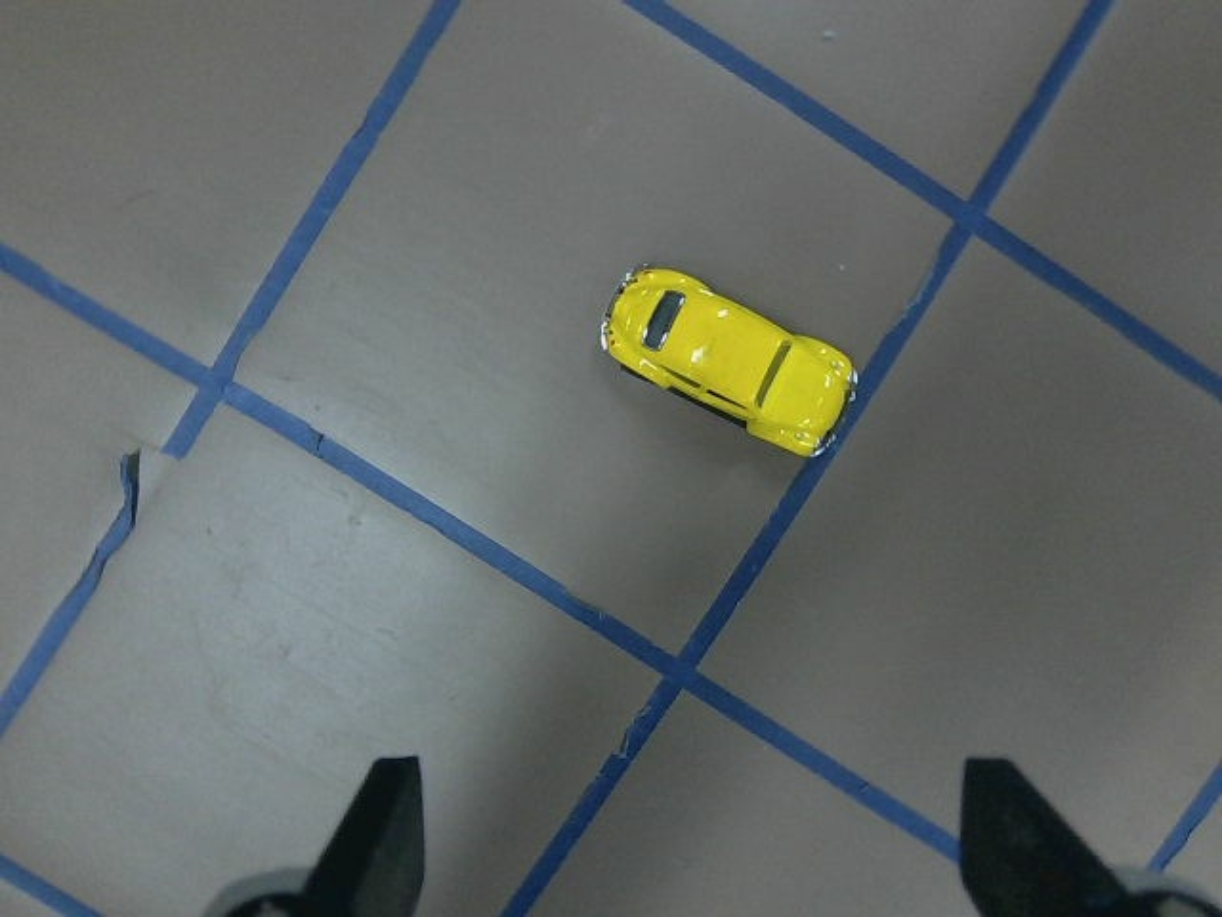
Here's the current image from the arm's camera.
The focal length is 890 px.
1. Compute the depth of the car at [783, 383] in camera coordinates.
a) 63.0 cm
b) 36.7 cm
b
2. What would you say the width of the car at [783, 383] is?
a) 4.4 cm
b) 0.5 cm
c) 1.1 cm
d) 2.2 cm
a
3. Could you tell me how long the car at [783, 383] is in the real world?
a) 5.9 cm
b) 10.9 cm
b
